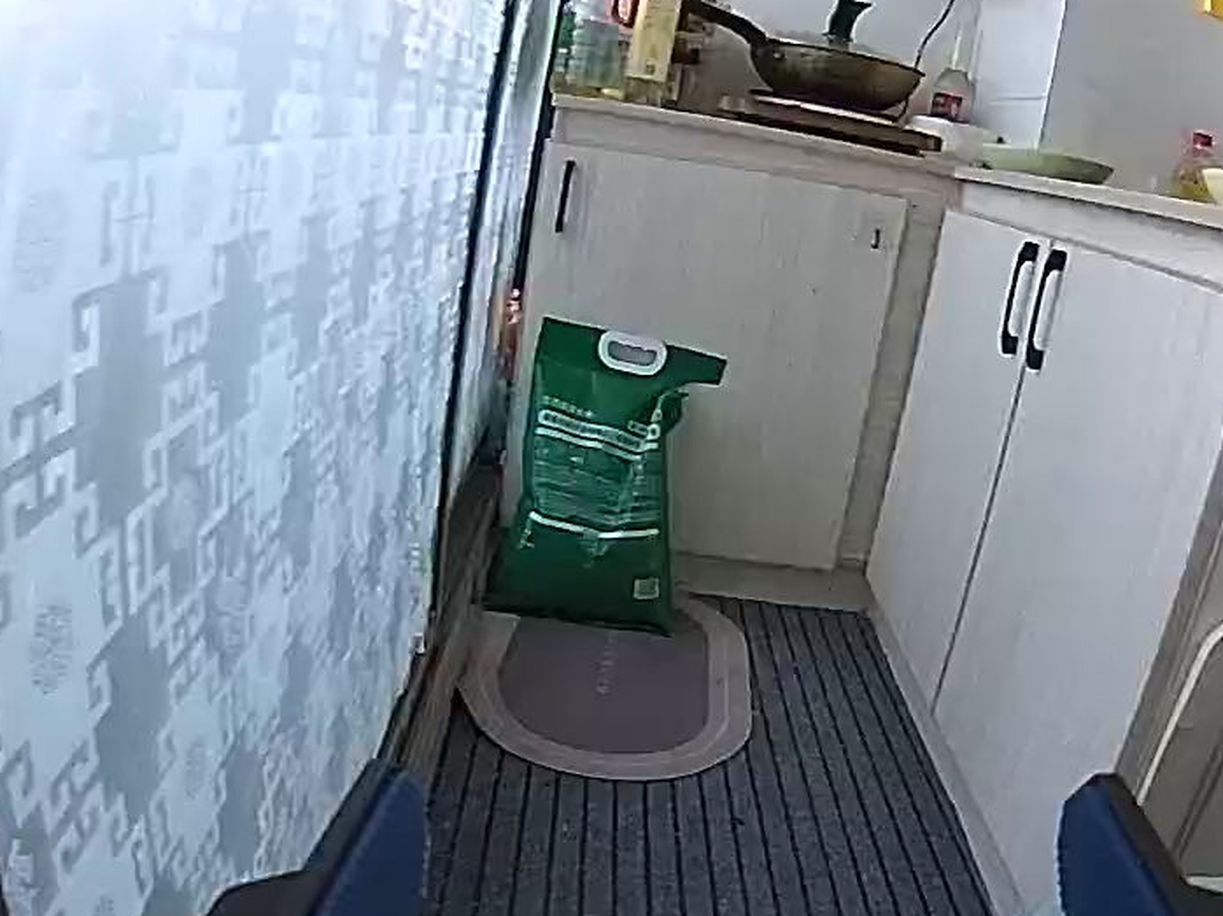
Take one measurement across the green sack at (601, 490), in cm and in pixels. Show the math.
Actual span ~ 41.4 cm
Edges: (575, 618), (634, 337)
Span in pixels = sqrt((634 - 575)**2 + (618 - 337)**2) = 287 px
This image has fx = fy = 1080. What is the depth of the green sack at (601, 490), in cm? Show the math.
Depth = focal length * actual span / span in pixels = 1080 * 41.4 / 287 = 155.8 cm
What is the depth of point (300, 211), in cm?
46.1
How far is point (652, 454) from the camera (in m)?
1.529
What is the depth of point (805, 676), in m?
1.502
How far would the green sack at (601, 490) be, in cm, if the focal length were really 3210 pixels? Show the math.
Depth = focal length * actual span / span in pixels = 3210 * 41.4 / 287 = 463.0 cm
